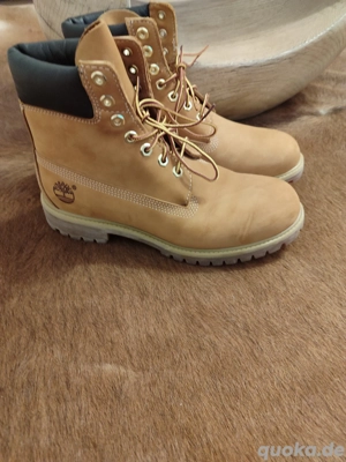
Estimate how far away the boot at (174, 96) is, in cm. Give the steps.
Edges: (95, 12), (297, 177)
True size ≈ 33.1 cm
Size in the image = √((297 - 95)² + (177 - 12)²) = 261 px
Focal length ≈ 330 px
Depth = focal length × true size / size in the image = 330 × 33.1 / 261 = 41.9 cm
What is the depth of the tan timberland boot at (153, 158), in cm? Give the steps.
Edges: (11, 47), (242, 261)
True size ≈ 30.7 cm
Size in the image = √((242 - 11)² + (261 - 47)²) = 315 px
Depth = focal length × true size / size in the image = 330 × 30.7 / 315 = 32.2 cm
